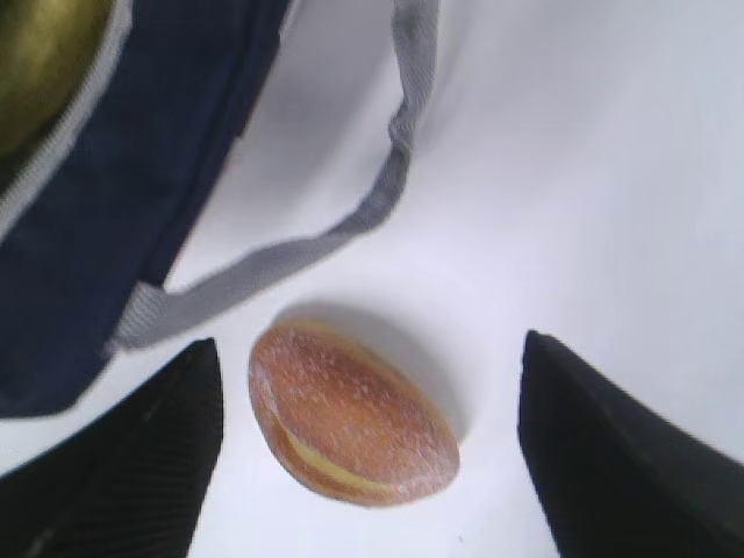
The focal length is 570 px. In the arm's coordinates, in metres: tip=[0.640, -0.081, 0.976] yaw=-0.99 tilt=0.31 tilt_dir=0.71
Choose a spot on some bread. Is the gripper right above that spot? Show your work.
Bread: pixel (347, 424)
Going straight down, the gripper lands at: (376, 264)
Offset right in the image ~ -0.012 m
Offset up in the image ~ -0.062 m
Image right, in the arm's axes = (cos(yaw), sin(yaw)) = (cos(-0.99), sin(-0.99)) = (0.549, -0.836)
Image up, in the arm's axes = (-sin(yaw), cos(yaw)) = (0.836, 0.549)
Move = offset right * image right + offset up * image up = -0.012 * (0.549, -0.836) + (-0.062) * (0.836, 0.549) = (-0.058, -0.024) m
Target = tip + move = (0.640, -0.081) + (-0.058, -0.024) = (0.582, -0.105) m
Distance to move = sqrt((-0.058)**2 + (-0.024)**2) = 0.063 m
Lined up (within 0.02 m)? 0.063 >= 0.02, so no
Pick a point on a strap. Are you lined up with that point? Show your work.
Strap: pixel (158, 314)
Going straight down, the gripper lands at: (376, 264)
Offset right in the image ~ -0.051 m
Offset up in the image ~ 0.010 m (measured in the arm's xy plane; from this camera angle, the point appears below the landing spot)
Image right, in the arm's axes = (cos(yaw), sin(yaw)) = (cos(-0.99), sin(-0.99)) = (0.549, -0.836)
Image up, in the arm's axes = (-sin(yaw), cos(yaw)) = (0.836, 0.549)
Move = offset right * image right + offset up * image up = -0.051 * (0.549, -0.836) + 0.010 * (0.836, 0.549) = (-0.020, 0.048) m
Target = tip + move = (0.640, -0.081) + (-0.020, 0.048) = (0.620, -0.033) m
Distance to move = sqrt((-0.020)**2 + 0.048**2) = 0.052 m
Lined up (within 0.02 m)? 0.052 >= 0.02, so no
